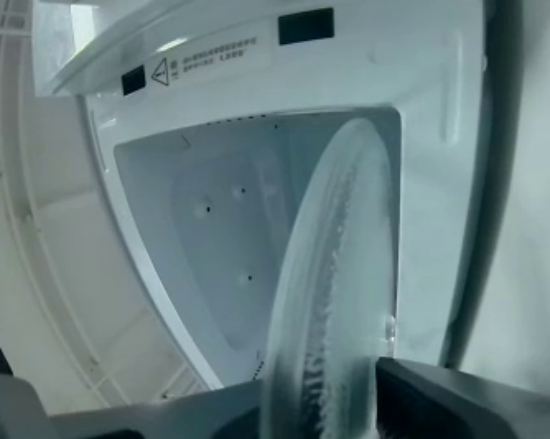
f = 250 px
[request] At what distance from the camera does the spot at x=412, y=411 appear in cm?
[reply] 6.2cm
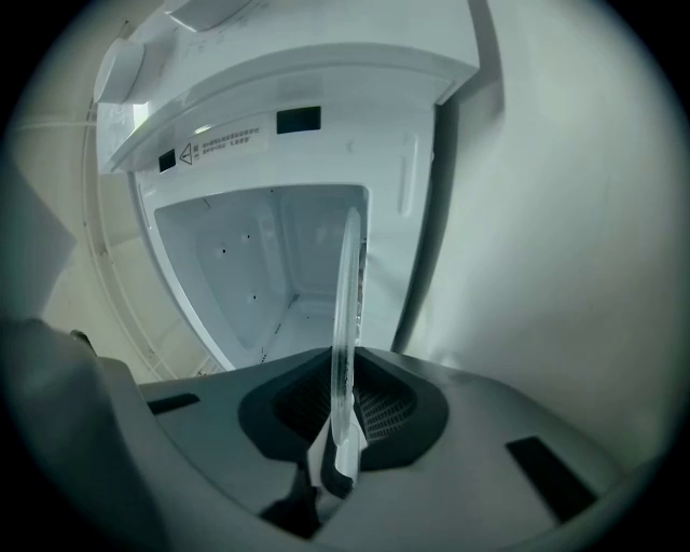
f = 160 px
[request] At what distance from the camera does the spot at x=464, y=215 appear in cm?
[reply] 7.1cm
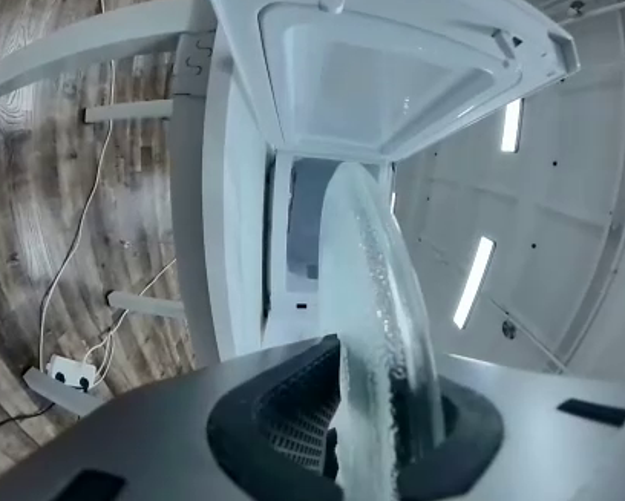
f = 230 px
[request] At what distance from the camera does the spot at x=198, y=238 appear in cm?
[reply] 23.9cm
